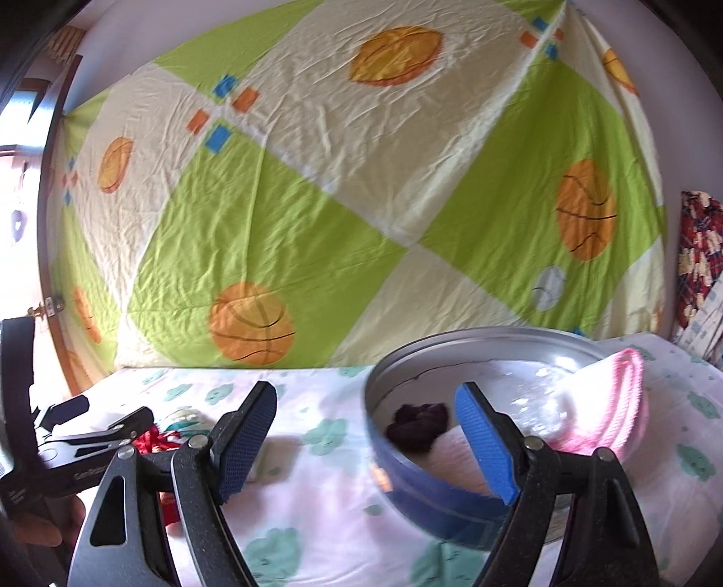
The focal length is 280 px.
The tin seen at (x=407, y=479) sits 14.2 centimetres from the camera.
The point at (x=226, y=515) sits 16.2 centimetres from the camera.
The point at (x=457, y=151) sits 30.3 centimetres from the camera.
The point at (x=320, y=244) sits 35.1 centimetres from the camera.
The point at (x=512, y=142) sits 29.5 centimetres from the camera.
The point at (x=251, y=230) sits 35.0 centimetres from the camera.
